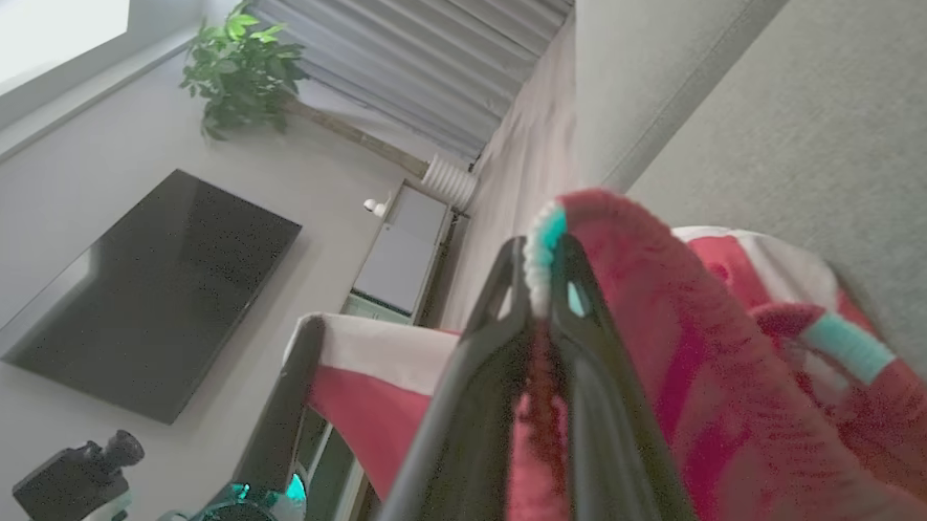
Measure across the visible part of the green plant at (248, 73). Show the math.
True size ≈ 70.2 cm
Endpoints: (200, 96), (303, 47)
Apparent size = √((303 − 200)² + (96 − 47)²) = 114 px
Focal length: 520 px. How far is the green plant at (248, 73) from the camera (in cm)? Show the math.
Distance = focal length × true size / apparent size = 520 × 70.2 / 114 = 320.2 cm
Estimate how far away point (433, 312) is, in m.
2.91
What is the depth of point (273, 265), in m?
2.65
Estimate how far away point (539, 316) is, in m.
0.09
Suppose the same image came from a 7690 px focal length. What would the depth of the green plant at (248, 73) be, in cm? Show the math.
Distance = focal length × true size / apparent size = 7690 × 70.2 / 114 = 4735.4 cm
